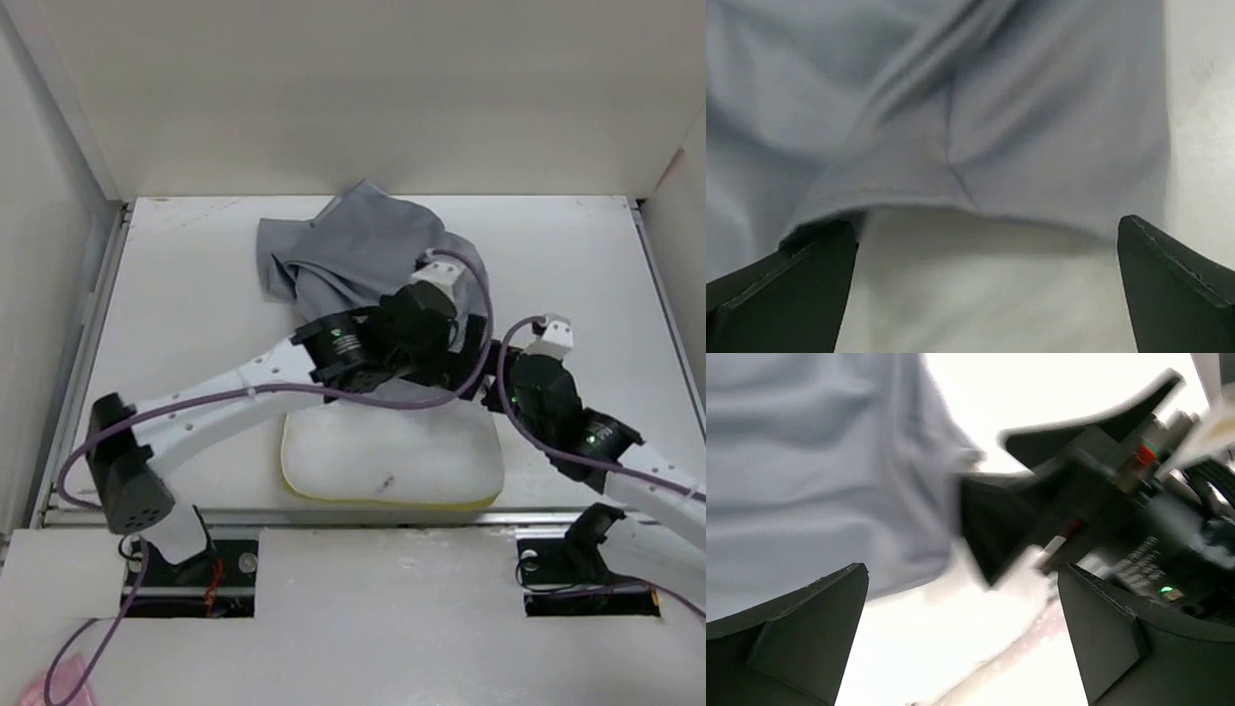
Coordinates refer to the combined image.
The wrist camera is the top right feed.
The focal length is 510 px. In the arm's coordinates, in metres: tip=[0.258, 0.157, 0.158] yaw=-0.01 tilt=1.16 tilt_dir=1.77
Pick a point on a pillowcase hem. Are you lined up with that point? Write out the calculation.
Pillowcase hem: pixel (962, 108)
Spot straight below the gripper: (1100, 252)
Gap right in the image ~ -0.053 m
Gap up in the image ~ 0.069 m
Image right, in the arm's axes = (cos(yaw), sin(yaw)) = (cos(-0.01), sin(-0.01)) = (1.000, -0.010)
Image up, in the arm's axes = (-sin(yaw), cos(yaw)) = (0.010, 1.000)
Move = gap right * image right + gap up * image up = -0.053 * (1.000, -0.010) + 0.069 * (0.010, 1.000) = (-0.052, 0.070) m
Goal = tip + move = (0.258, 0.157) + (-0.052, 0.070) = (0.206, 0.227) m
Distance to move = sqrt((-0.052)**2 + 0.070**2) = 0.087 m
Lined up (within 0.02 m)? 0.087 >= 0.02, so no
